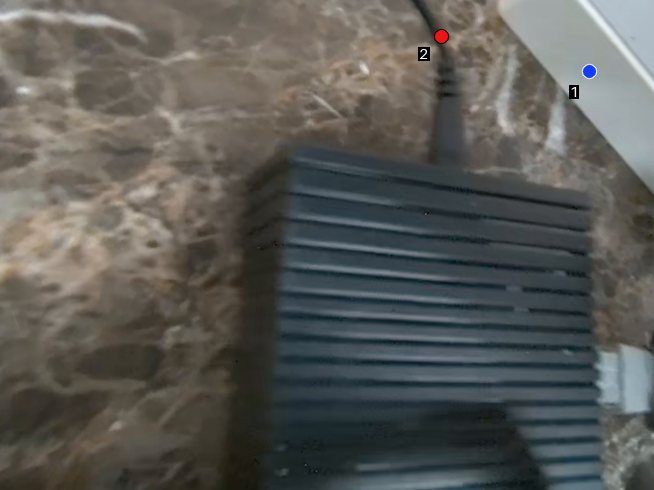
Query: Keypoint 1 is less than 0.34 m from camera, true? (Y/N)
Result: Y
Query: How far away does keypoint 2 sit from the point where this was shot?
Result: It's about 0.145 m away.
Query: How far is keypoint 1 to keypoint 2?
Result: About 0.040 m apart.
